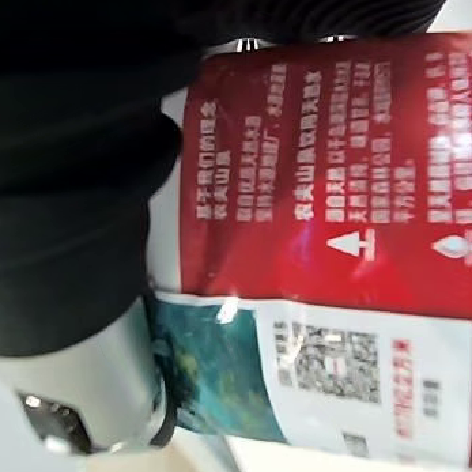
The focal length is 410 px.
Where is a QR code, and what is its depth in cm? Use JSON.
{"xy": [327, 361], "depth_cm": 6.1}
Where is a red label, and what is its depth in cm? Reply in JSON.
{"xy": [450, 176], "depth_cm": 5.6}
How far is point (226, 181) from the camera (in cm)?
6.6
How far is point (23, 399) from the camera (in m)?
0.067
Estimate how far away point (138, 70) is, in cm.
4.8
